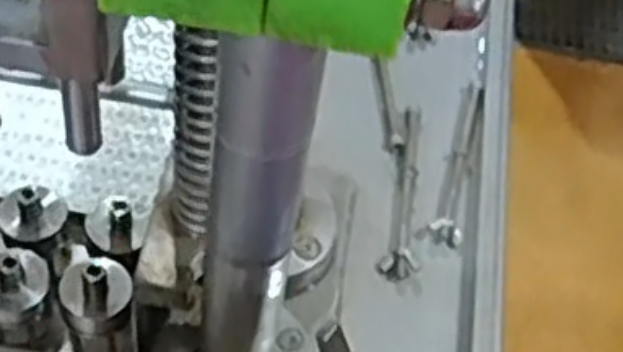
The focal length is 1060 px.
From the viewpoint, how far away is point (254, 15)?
0.947 feet

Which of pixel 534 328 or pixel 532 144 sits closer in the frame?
pixel 534 328

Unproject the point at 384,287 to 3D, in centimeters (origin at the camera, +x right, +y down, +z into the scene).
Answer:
(4.0, 6.1, 58.8)

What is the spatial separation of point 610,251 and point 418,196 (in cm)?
132.7

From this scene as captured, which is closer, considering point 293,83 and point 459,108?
point 293,83

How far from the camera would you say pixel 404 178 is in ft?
2.095

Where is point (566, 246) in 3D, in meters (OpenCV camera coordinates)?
(0.433, 0.120, 1.852)

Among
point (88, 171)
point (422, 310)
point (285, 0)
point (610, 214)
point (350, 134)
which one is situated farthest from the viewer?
point (610, 214)

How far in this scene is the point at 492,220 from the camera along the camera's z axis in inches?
24.19

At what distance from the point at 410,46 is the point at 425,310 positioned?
0.647 feet

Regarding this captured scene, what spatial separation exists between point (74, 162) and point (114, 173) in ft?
0.112

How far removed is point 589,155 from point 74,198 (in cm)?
139.3

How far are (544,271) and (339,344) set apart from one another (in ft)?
4.845

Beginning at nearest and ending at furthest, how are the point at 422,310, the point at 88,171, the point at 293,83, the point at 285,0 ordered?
the point at 285,0 < the point at 293,83 < the point at 422,310 < the point at 88,171

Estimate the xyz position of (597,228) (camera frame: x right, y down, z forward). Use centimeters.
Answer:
(49.6, 9.2, 189.5)

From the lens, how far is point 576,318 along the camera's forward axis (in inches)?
69.87

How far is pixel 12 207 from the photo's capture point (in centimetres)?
55.6

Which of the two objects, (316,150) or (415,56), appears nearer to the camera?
(316,150)

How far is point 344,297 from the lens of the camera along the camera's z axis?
23.04 inches

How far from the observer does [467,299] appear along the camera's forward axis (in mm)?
582

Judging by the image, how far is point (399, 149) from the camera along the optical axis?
0.652 meters

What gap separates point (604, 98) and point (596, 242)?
0.413m

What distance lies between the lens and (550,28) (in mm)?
2211
